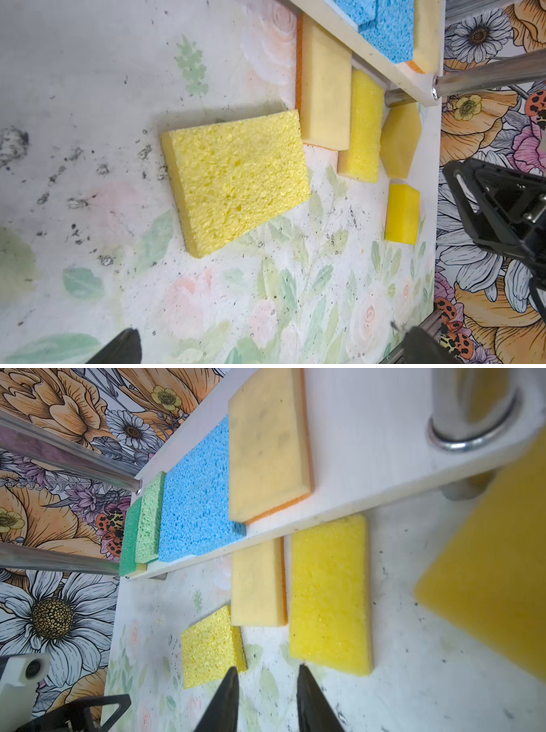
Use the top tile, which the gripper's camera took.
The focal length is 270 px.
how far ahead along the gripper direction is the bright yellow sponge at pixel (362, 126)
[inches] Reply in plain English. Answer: Looking down the gripper's axis, the fingertips are behind the bright yellow sponge at pixel (362, 126) by 10.0 in.
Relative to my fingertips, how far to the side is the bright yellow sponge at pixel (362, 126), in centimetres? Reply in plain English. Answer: To line the gripper up with the bright yellow sponge at pixel (362, 126), it needs to move 10.9 cm right.
